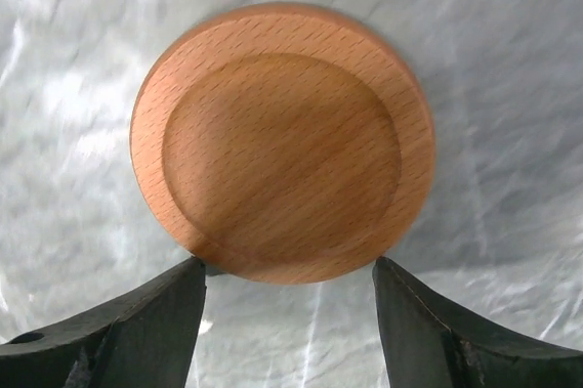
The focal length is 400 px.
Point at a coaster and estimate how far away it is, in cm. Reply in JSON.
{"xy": [283, 139], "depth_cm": 11.4}
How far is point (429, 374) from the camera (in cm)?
8.2
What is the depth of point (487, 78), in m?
0.110
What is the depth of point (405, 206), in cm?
12.5
